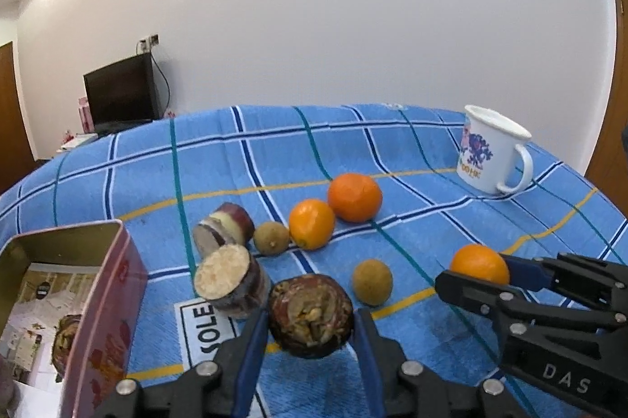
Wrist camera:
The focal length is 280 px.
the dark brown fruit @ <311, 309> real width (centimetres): 3.6
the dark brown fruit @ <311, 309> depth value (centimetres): 11.2
